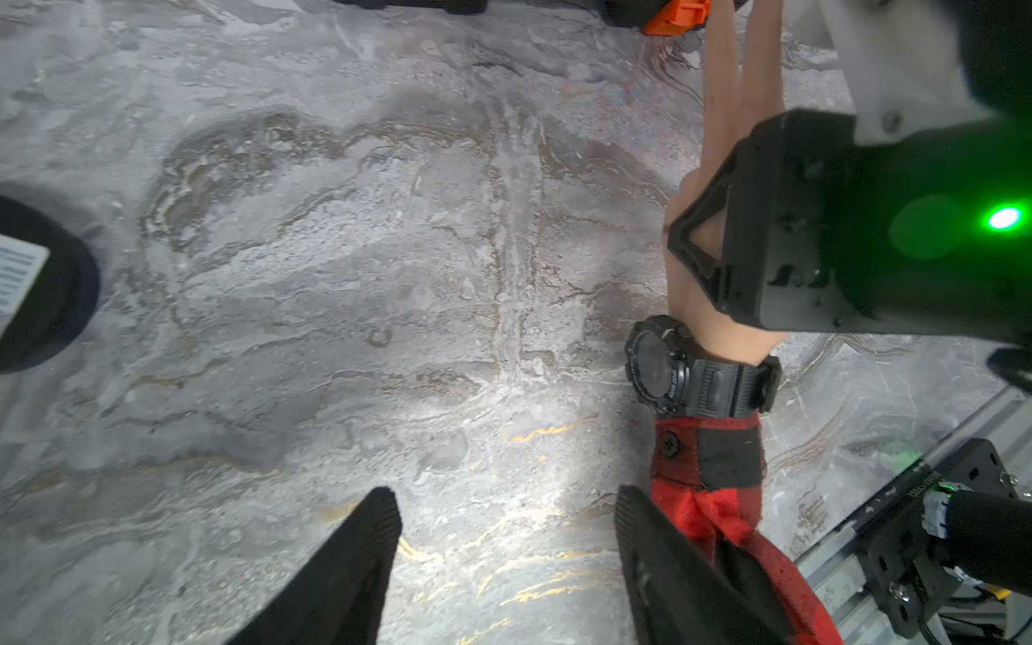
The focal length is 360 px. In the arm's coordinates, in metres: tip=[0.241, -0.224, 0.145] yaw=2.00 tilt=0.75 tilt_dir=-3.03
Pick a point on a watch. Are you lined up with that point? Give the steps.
Watch: pixel (686, 384)
Spot straight below the gripper: (446, 447)
Error right in the picture ≈ 0.119 m
Error up in the picture ≈ 0.035 m
Picture right, in the arm's axes = (cos(yaw), sin(yaw)) = (cos(2.00), sin(2.00)) = (-0.416, 0.909)
Picture up, in the arm's axes = (-sin(yaw), cos(yaw)) = (-0.909, -0.416)
Move = error right × picture right + error up × picture up = 0.119 × (-0.416, 0.909) + 0.035 × (-0.909, -0.416) = (-0.081, 0.094) m
New position = tip + move = (0.241, -0.224) + (-0.081, 0.094) = (0.160, -0.130) m
Length of the move = √((-0.081)² + 0.094²) = 0.124 m
Lined up (within 0.02 m)? 0.124 ≥ 0.02, so no
